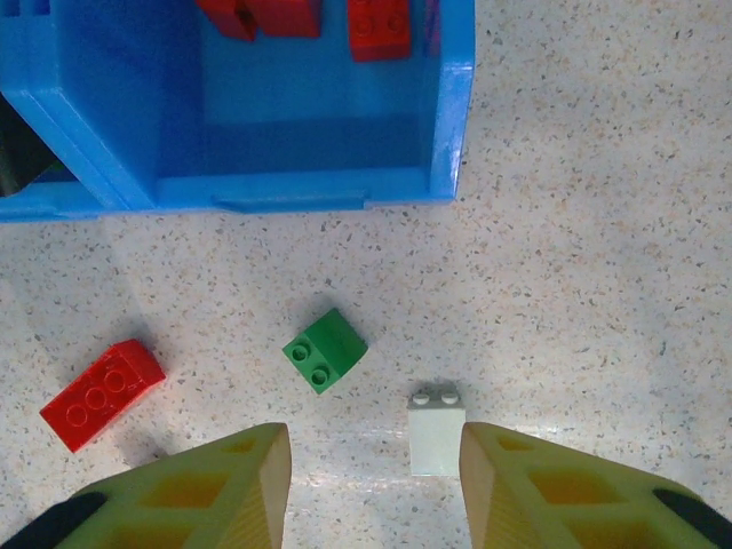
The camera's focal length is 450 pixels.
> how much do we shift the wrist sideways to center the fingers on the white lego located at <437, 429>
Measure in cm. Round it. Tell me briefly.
From here, 4 cm to the right.
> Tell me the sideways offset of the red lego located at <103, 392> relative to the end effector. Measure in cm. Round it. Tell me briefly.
Should be 15 cm to the left.
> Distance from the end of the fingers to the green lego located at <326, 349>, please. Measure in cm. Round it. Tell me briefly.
approx 15 cm
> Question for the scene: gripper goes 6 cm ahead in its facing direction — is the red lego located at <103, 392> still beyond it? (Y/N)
Y.
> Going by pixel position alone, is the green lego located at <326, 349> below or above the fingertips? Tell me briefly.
The green lego located at <326, 349> appears above the fingertips in the image.
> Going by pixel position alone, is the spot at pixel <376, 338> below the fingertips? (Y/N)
N.
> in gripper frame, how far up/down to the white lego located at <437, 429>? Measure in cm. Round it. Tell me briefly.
The gripper should go 11 cm down.
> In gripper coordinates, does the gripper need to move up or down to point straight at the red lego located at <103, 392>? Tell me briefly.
The gripper should go down.
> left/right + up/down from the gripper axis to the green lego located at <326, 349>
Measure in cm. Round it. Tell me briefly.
Move 2 cm to the left and 7 cm down.
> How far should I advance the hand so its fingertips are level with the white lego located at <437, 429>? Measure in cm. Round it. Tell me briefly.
12 cm.
